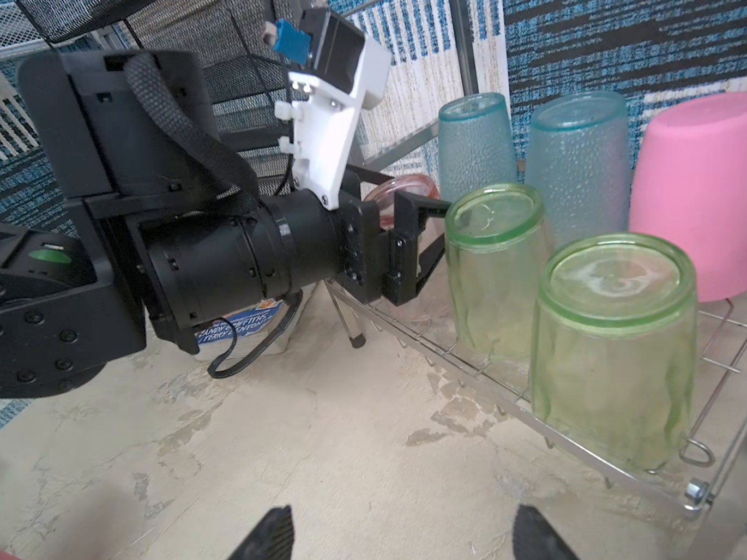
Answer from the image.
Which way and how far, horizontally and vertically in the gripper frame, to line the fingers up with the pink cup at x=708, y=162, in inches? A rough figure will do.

right by 7 inches, up by 3 inches

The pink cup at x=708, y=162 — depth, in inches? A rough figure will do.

8 inches

